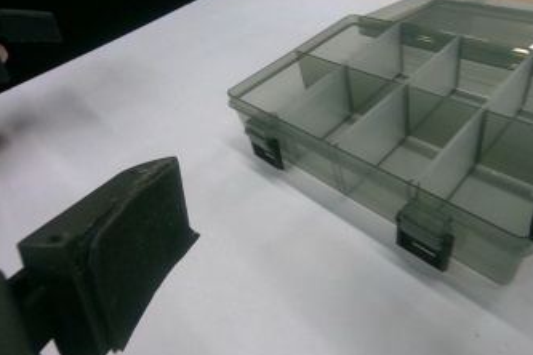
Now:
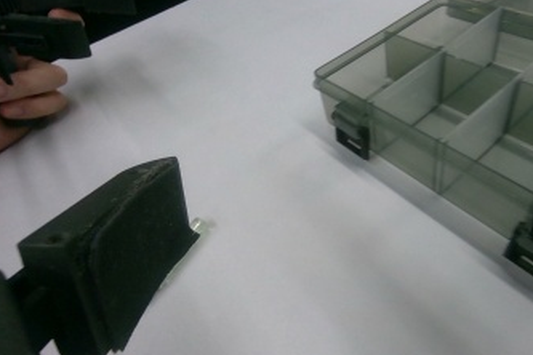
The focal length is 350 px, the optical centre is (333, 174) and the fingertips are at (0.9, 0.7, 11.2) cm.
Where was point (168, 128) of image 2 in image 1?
[101, 155]
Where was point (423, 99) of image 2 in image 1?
[333, 110]
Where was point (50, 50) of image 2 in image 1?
out of view
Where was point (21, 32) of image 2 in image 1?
out of view
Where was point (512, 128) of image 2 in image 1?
[414, 130]
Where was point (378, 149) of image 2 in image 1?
[293, 159]
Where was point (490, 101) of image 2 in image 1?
[378, 105]
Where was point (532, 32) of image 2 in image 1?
[427, 44]
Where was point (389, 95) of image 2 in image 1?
[293, 107]
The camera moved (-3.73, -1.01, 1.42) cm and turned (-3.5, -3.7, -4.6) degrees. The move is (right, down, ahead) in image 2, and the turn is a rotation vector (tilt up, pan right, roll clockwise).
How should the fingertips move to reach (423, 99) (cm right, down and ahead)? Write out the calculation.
Same point in image 1: (333, 110)
Lens distortion: small
Corrected for the turn = (333, 110) rotated by (3.5, 3.7, 4.6) degrees = (362, 89)
Shift in x = 362 − 423 = -61 px
Pixels from centre = 362 − 333 = 29 px
Depth = (focal length × move right − pixels from centre × move ahead) ÷ shift = (350 × (-3.73) − 29 × 1.42) ÷ (-61) = (-1305.5 − 41.18) ÷ (-61) = -1346.68 ÷ (-61) = 22.1 cm
Right of the camera = (x − centre x) × depth ÷ focal length = (423 − 333) × 22.1 ÷ 350 = 5.7 cm
Down from the camera = (y − centre y) × depth ÷ focal length = (99 − 174) × 22.1 ÷ 350 = -4.7 cm
Offset = (right, down, depth) − fingertips = (5.7, -4.7, 22.1) − (0.9, 0.7, 11.2) = (4.8, -5.4, 10.9) cm
Would the fingertips close on that exact spot? no
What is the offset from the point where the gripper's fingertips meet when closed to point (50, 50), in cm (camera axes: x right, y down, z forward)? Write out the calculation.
Same point in image 1: out of view, so can't triangulate
Depth ≈ 21.5 cm
Right of the camera ≈ -17.6 cm
Down from the camera ≈ -7.7 cm
Offset = (right, down, depth) − fingertips = (-17.6, -7.7, 21.5) − (0.9, 0.7, 11.2) = (-18.5, -8.4, 10.3) cm
Would the fingertips close on that exact spot? no
